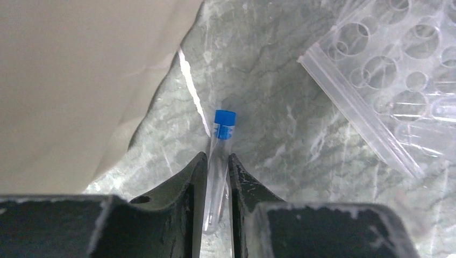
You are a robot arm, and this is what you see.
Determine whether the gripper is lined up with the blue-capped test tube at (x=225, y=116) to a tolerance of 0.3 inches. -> No
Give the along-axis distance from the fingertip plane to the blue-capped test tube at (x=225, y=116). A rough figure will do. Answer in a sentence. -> The approach depth from the fingertips to the blue-capped test tube at (x=225, y=116) is about 2 centimeters.
